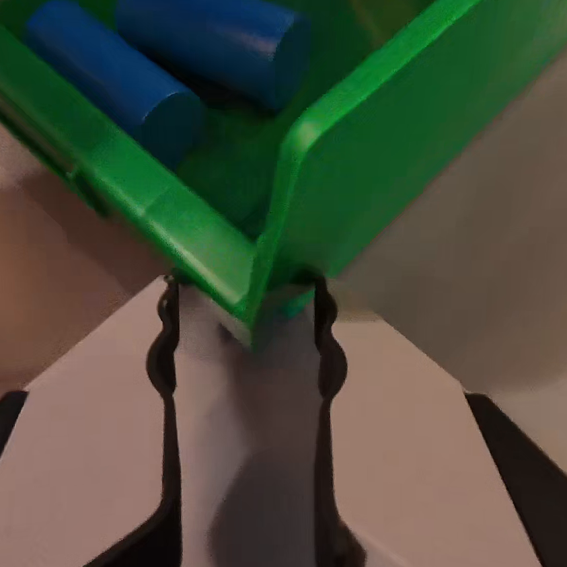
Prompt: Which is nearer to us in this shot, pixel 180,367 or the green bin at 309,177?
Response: the green bin at 309,177

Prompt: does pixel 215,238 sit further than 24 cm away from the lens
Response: no

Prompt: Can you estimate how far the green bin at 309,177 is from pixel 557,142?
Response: 13.2 cm

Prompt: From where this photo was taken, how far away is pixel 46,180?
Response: 19.6 cm

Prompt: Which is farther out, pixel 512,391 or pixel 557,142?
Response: pixel 557,142

